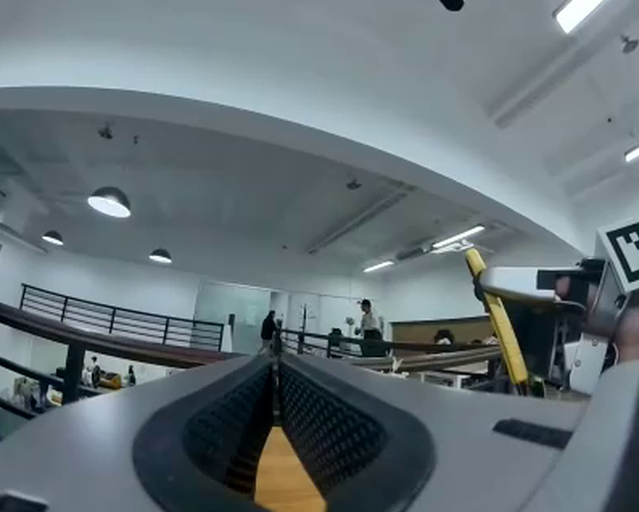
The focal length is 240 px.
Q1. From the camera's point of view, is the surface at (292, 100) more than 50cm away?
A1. yep

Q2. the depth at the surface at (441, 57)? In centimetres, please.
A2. approx. 211.9cm

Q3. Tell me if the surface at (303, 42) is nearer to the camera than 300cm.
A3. yep

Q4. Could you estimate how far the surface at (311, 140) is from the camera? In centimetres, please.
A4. approx. 132.2cm

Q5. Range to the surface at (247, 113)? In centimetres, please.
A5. approx. 111.4cm

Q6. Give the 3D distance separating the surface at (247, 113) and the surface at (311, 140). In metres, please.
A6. approx. 0.399m

